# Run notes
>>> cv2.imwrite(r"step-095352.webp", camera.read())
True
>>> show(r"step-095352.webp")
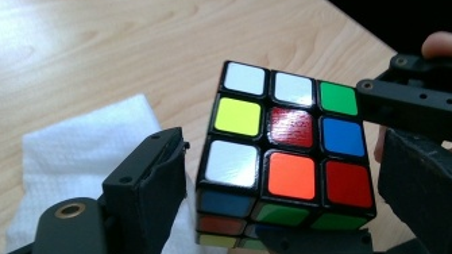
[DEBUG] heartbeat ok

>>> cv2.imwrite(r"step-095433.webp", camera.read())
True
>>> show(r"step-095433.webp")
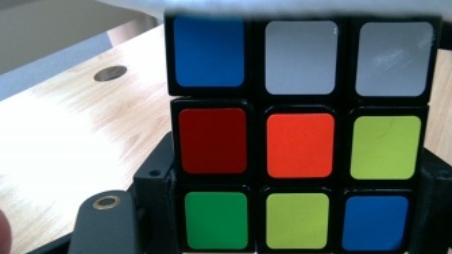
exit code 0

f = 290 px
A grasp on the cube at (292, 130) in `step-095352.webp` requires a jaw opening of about 54 mm.
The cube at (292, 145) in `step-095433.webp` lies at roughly 73 mm from the camera.
